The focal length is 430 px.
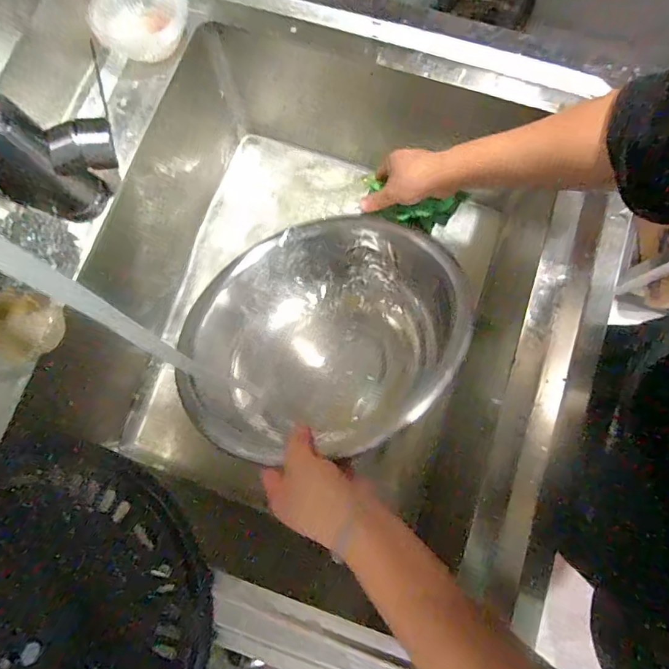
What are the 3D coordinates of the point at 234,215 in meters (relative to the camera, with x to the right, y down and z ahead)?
(-0.142, -0.170, 0.611)

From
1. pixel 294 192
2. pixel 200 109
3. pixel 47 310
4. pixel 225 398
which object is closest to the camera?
pixel 47 310

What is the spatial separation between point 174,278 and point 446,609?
0.505m

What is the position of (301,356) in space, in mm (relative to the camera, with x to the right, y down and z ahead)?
(-38, 26, 504)

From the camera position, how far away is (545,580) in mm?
285

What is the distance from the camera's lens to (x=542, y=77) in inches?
16.62

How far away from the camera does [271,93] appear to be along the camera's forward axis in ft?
1.779

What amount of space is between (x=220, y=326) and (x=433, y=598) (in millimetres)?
340

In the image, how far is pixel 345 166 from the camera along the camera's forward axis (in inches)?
24.41

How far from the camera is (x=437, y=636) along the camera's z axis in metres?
0.260

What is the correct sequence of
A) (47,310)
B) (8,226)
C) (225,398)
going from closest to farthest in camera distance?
(8,226) → (47,310) → (225,398)

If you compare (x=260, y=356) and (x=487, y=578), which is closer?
(x=487, y=578)

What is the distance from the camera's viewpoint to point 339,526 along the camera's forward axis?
0.293m

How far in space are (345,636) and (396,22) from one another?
1.832 feet

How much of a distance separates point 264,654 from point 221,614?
4.5 cm

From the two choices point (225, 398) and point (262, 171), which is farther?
point (262, 171)

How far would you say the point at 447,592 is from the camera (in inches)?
10.84

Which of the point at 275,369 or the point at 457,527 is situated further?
the point at 275,369

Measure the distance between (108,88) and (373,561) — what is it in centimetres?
49.8

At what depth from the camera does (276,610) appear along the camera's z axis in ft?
1.157

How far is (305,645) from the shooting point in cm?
34.6

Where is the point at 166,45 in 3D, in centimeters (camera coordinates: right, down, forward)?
(-16.8, -28.9, 42.6)

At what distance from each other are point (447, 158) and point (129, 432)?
0.513m
